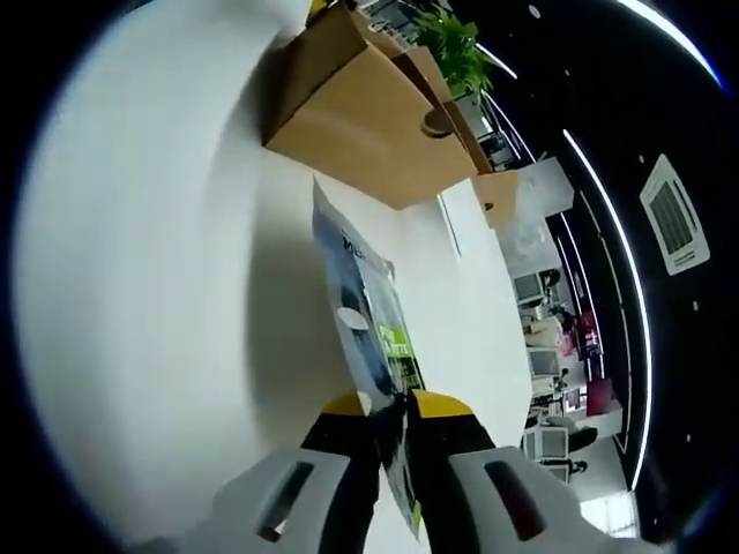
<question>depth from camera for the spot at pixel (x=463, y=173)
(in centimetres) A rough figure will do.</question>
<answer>Depth: 20 centimetres.</answer>
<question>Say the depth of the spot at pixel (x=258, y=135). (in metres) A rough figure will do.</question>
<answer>Around 0.13 metres.</answer>
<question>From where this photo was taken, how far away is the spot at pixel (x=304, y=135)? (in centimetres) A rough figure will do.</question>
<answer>I'd estimate 13 centimetres.</answer>
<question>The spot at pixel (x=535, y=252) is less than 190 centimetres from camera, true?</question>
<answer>Yes.</answer>
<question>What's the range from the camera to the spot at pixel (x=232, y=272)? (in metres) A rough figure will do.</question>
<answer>Somewhere near 0.10 metres.</answer>
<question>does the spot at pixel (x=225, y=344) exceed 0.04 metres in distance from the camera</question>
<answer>Yes.</answer>
